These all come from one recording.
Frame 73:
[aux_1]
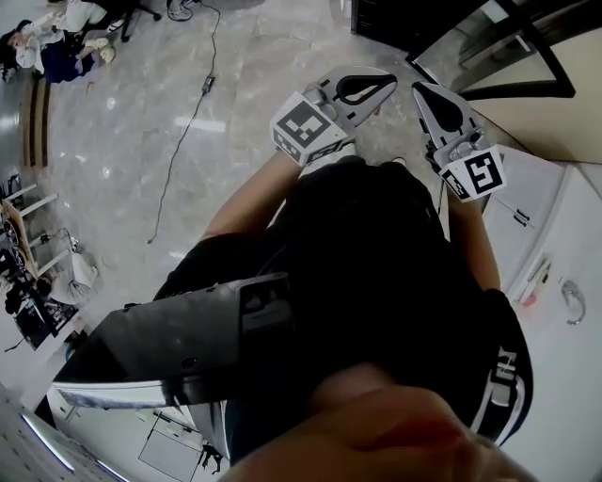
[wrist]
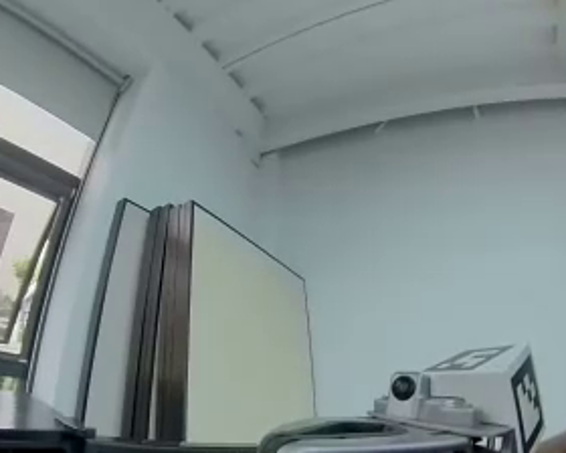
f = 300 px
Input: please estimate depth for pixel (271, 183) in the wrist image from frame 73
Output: 138 centimeters
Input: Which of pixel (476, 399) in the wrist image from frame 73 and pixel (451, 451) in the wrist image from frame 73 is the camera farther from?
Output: Pixel (476, 399) in the wrist image from frame 73
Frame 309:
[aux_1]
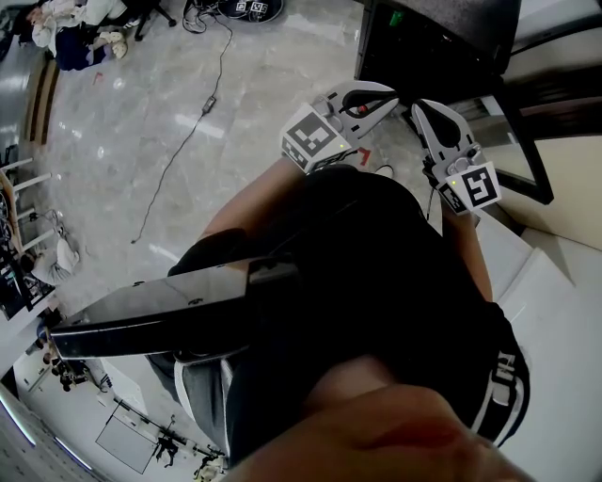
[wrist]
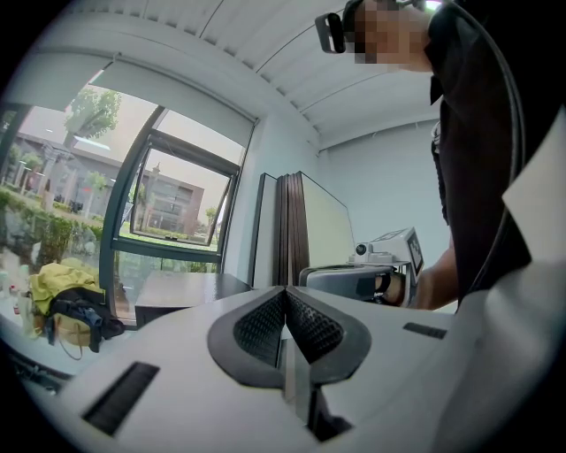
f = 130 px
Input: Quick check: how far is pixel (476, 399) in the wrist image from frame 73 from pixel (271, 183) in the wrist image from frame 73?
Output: 127 centimeters
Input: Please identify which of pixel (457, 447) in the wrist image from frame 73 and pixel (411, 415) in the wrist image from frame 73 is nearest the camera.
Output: Pixel (457, 447) in the wrist image from frame 73
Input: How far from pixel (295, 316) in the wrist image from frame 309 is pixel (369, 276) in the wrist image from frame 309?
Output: 9 centimeters
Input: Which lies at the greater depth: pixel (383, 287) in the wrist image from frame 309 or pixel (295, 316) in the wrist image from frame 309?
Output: Pixel (383, 287) in the wrist image from frame 309
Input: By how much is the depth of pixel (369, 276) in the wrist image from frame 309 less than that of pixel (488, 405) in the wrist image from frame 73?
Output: 3 centimeters
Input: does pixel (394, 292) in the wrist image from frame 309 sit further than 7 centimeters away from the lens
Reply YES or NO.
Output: YES
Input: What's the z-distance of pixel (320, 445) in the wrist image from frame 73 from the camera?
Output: 11 centimeters
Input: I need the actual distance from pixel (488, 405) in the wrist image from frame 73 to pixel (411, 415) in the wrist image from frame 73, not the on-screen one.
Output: 5 centimeters
